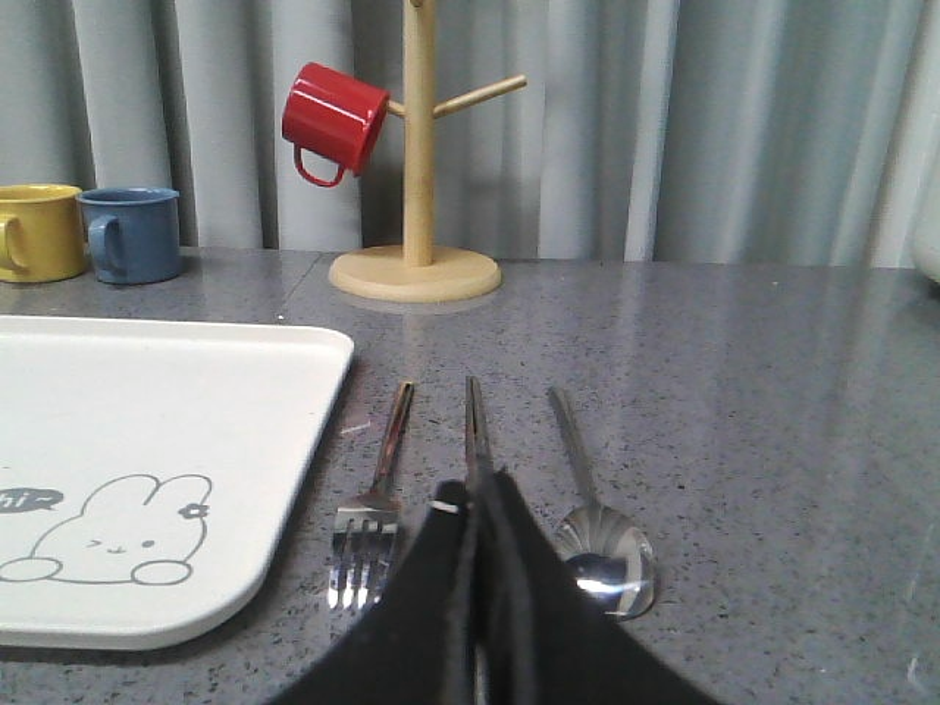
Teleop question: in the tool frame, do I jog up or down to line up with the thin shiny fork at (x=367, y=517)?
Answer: Go down.
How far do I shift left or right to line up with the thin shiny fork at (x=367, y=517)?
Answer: About 41 mm left, I think.
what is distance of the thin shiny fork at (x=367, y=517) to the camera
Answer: 276 mm.
